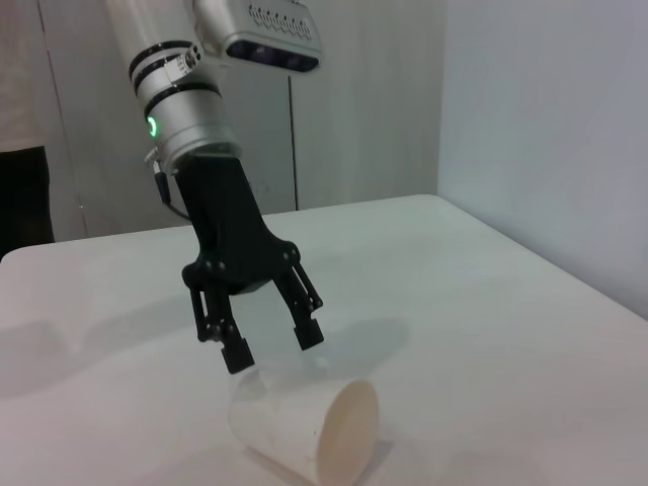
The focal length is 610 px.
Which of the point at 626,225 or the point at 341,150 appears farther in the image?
the point at 341,150

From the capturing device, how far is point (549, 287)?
28.61 inches

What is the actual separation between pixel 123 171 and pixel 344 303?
1.389m

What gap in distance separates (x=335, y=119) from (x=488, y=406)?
46.51 inches

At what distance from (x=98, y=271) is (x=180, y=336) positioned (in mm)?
210

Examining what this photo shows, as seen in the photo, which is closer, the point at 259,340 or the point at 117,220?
the point at 259,340

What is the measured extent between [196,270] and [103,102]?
1.562 metres

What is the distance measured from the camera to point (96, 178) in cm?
190.4

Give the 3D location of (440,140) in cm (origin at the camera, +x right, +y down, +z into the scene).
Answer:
(18.4, -17.5, 102.8)

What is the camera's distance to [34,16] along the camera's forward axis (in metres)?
1.716

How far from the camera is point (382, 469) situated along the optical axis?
17.92 inches

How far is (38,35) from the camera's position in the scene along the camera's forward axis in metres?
1.734

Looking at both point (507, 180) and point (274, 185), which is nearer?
point (507, 180)

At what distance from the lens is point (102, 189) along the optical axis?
1.919 metres

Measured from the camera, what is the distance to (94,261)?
814mm

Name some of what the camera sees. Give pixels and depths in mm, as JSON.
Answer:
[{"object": "tipped cup", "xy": [305, 430], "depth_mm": 409}]

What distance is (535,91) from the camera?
0.786 m

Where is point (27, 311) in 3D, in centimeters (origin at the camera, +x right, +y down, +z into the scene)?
(-33.9, 7.5, 69.4)
